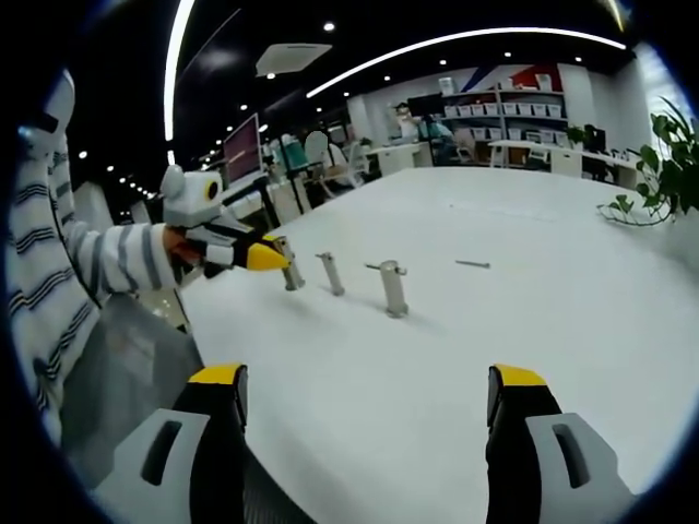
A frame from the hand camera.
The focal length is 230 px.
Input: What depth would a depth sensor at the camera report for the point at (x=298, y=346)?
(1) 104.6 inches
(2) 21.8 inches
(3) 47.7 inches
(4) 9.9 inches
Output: (4)
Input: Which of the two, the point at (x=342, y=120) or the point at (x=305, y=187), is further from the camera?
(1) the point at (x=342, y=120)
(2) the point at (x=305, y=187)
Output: (1)
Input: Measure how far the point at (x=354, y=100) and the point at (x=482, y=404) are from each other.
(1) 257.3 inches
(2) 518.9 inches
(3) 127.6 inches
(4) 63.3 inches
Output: (1)
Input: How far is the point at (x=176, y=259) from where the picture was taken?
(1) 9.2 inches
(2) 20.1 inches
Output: (1)
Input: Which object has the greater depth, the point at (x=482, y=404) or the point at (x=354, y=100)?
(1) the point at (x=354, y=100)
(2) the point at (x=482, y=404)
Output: (1)
